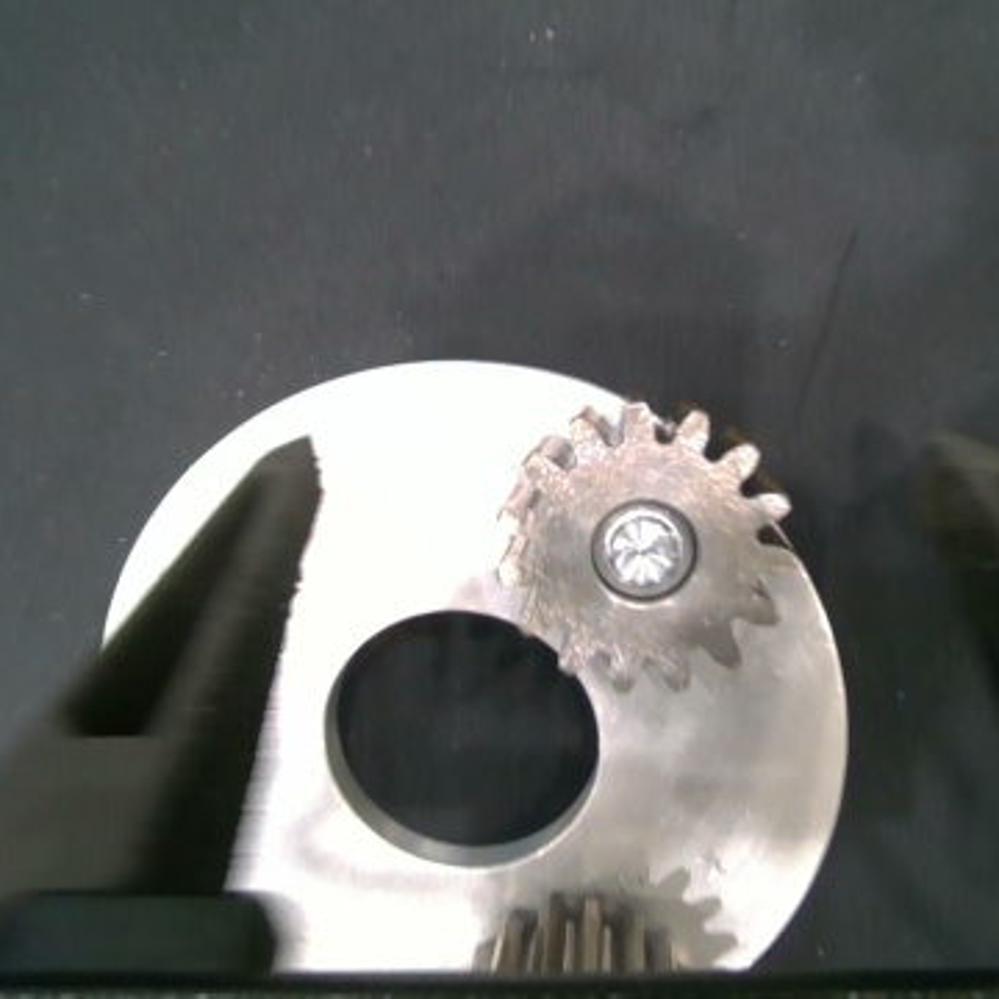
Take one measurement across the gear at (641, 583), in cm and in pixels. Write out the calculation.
Real size ~ 3.7 cm
Opposite edges: (633, 682), (656, 417)
Size in pixels = sqrt((656 - 633)**2 + (682 - 417)**2) = 266 px
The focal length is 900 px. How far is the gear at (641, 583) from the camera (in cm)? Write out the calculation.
Depth = focal length * real size / size in pixels = 900 * 3.7 / 266 = 12.5 cm
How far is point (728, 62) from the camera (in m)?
0.146
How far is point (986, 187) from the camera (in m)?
0.146
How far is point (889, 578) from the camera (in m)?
0.159
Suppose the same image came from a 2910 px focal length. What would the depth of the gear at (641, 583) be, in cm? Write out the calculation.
Depth = focal length * real size / size in pixels = 2910 * 3.7 / 266 = 40.5 cm
